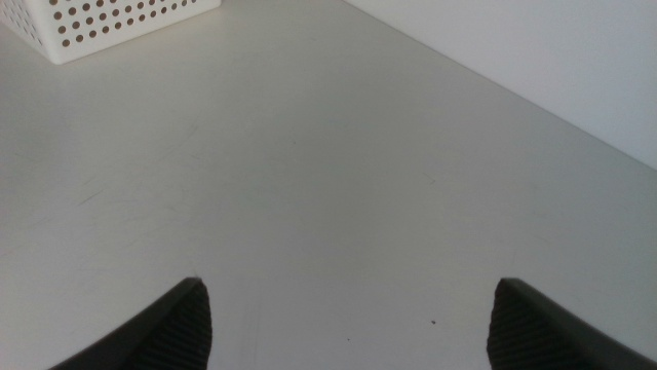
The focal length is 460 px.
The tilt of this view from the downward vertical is 42 deg.
